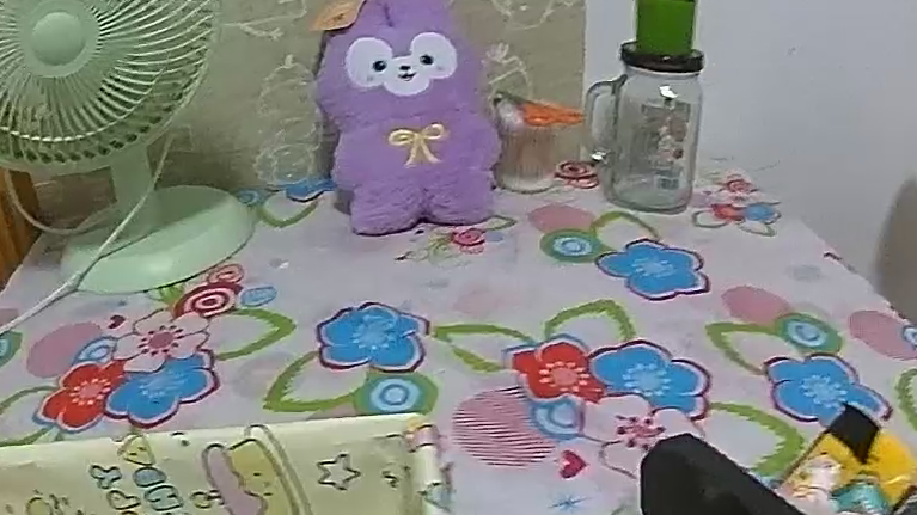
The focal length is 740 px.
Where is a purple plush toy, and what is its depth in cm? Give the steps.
Pixel: (401, 85)
Opposite edges: (335, 124), (482, 96)
Size in pixels = √((482 - 335)² + (124 - 96)²) = 150 px
Real size ≈ 12.5 cm
Depth = focal length · real size / size in pixels = 740 · 12.5 / 150 = 61.7 cm
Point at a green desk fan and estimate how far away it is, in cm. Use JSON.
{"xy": [69, 4], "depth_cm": 37.1}
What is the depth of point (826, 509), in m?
0.284
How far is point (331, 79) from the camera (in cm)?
57.8
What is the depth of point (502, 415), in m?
0.406
